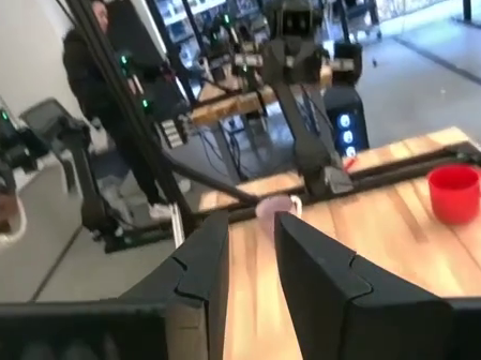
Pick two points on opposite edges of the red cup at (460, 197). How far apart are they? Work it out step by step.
Real span: about 11.7 cm
Opposite edges: (460, 164), (460, 224)
Apparent span = 224 - 164 = 60 px
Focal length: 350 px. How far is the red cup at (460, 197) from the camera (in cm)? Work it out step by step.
Depth = focal length * real span / apparent span = 350 * 11.7 / 60 = 68.2 cm
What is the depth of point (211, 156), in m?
2.649
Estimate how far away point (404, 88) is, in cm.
320.6
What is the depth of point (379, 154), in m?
0.962
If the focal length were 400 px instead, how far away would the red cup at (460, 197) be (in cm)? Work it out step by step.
Depth = focal length * real span / apparent span = 400 * 11.7 / 60 = 78.0 cm
